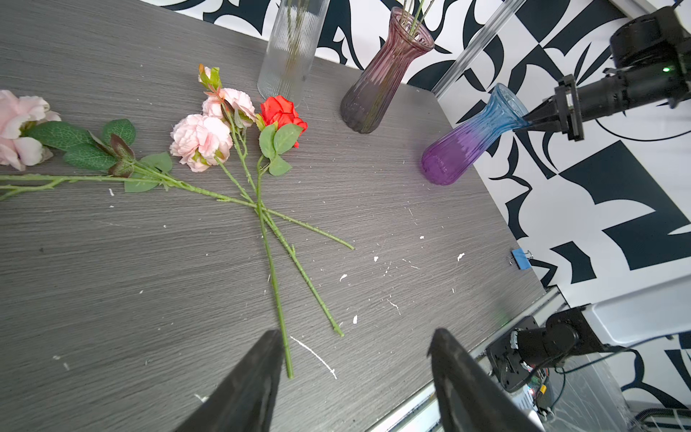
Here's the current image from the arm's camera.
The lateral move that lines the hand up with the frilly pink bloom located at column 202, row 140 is 199 mm to the left.
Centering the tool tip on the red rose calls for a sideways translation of 119 mm to the left.
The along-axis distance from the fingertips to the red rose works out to 361 mm.
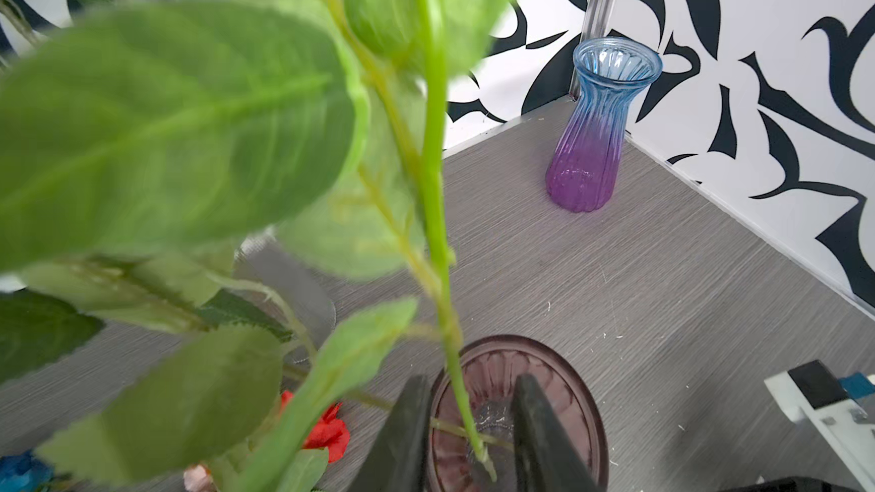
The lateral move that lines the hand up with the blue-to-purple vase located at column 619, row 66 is 189 mm to the right.
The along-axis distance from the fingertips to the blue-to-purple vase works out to 375 mm.
